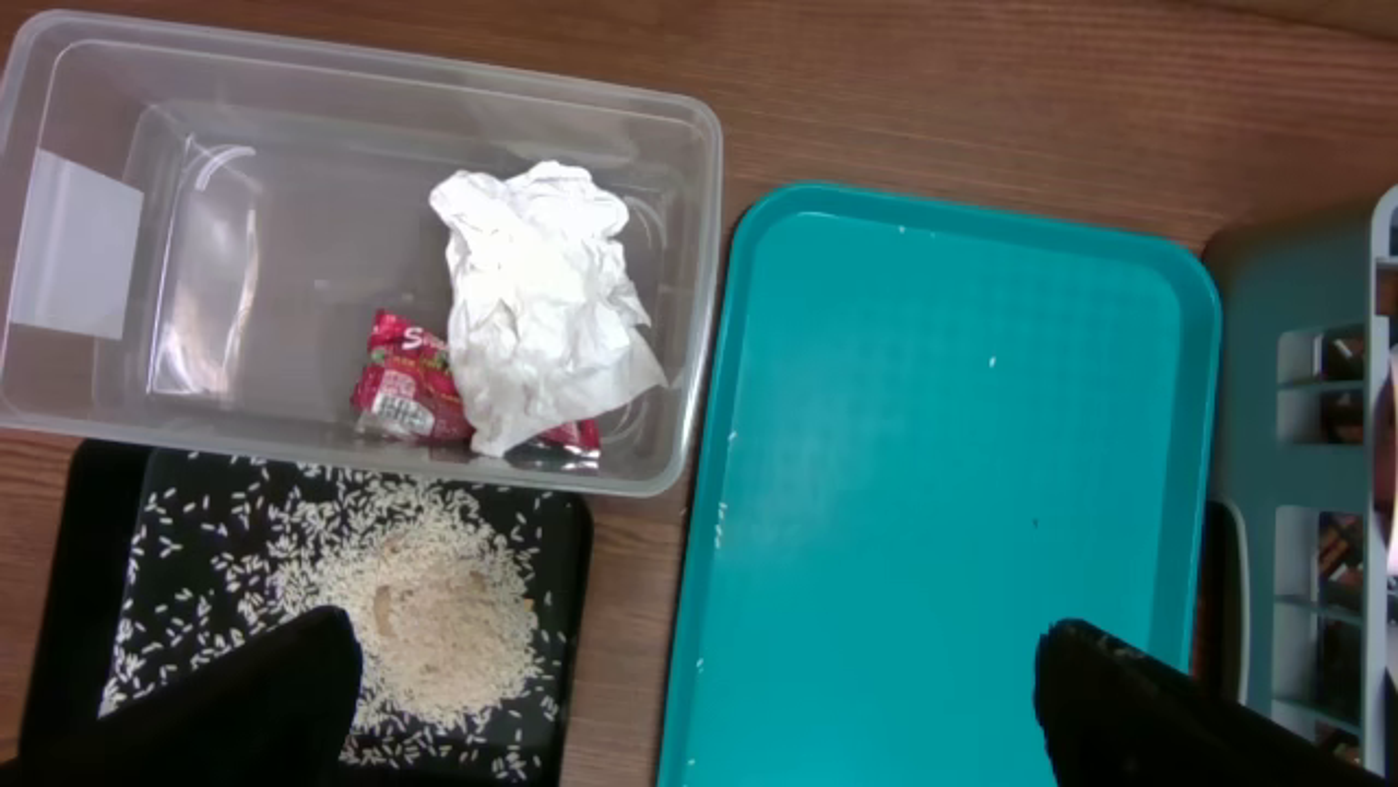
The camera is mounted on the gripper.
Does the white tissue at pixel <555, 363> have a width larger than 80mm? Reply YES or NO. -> YES
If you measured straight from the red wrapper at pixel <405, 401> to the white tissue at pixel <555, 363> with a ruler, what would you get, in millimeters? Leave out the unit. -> 83
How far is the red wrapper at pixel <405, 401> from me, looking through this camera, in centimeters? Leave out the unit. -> 37.7
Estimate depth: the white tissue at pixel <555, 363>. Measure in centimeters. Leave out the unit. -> 37.7
